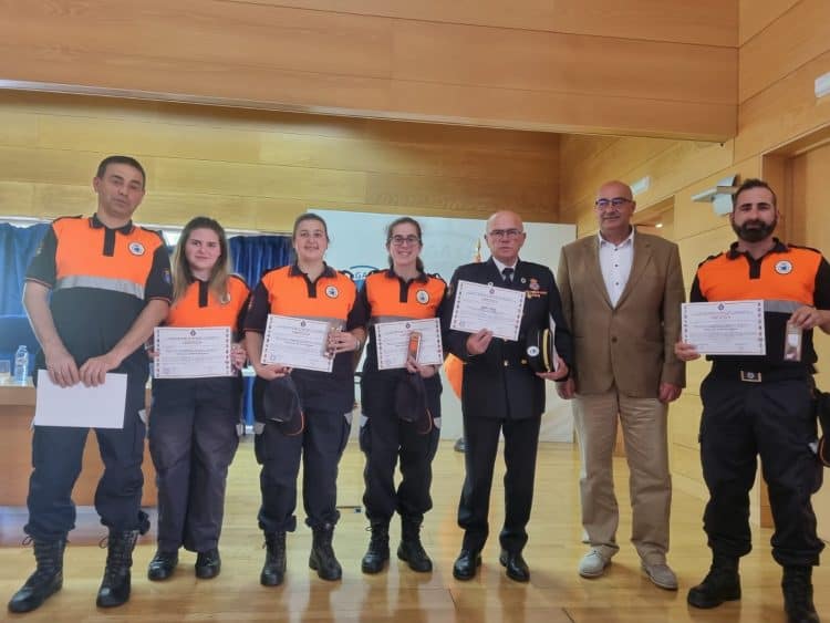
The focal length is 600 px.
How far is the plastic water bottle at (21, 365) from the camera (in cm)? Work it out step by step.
Edge pixels: (21, 345), (21, 385)
Physical size: about 26.9 cm
Size in the image = 385 - 345 = 40 px
Distance from the camera = focal length * physical size / size in the image = 600 * 26.9 / 40 = 403.5 cm
